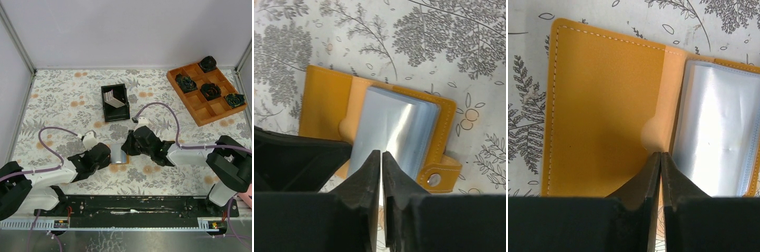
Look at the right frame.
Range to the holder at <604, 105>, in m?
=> 0.125 m, roughly.
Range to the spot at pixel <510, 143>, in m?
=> 0.125 m, roughly.
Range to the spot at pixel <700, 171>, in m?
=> 0.147 m, roughly.
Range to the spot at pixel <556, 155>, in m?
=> 0.125 m, roughly.
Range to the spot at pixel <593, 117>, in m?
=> 0.125 m, roughly.
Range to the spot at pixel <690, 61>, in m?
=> 0.136 m, roughly.
